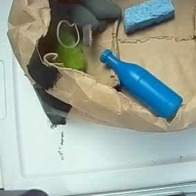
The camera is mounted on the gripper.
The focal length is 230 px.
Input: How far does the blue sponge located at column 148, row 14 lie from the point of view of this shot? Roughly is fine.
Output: 28 centimeters
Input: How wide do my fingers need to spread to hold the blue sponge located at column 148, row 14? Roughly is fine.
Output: 3 centimeters
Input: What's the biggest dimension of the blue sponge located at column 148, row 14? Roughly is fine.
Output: 7 centimeters
